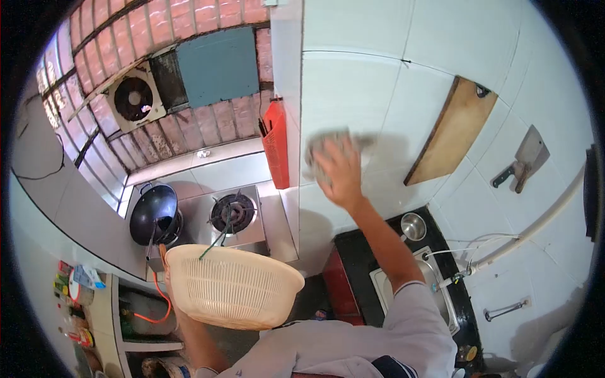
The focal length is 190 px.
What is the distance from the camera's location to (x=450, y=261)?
2.230ft

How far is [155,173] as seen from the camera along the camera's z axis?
2.712 ft

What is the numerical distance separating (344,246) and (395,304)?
1.547 feet

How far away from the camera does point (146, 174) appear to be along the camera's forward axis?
818 mm

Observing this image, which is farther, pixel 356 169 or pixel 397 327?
pixel 356 169

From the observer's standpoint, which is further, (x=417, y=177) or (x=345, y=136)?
(x=417, y=177)

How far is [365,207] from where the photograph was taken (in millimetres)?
410

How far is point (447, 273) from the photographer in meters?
0.655

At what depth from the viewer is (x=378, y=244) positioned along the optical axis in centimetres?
40.3

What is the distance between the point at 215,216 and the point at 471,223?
1.167 m

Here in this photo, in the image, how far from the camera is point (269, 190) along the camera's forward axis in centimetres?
110.3

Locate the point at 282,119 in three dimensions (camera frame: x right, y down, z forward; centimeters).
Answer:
(-5.0, -16.5, 41.2)

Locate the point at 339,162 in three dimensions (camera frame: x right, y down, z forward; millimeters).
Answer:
(68, -58, 365)

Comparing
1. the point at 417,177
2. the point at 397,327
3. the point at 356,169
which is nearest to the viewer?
the point at 397,327

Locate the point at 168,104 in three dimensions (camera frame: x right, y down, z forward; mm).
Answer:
(-643, -413, 675)

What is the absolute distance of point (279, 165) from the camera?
0.538 metres

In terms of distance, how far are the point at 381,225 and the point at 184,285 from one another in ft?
1.373

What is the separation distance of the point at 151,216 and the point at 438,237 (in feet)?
4.741

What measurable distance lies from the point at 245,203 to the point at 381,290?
0.727 m

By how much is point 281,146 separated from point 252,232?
19.52 inches

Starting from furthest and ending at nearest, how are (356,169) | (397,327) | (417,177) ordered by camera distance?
(417,177), (356,169), (397,327)

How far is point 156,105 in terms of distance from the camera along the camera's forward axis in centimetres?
63.2

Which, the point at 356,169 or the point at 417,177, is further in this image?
the point at 417,177
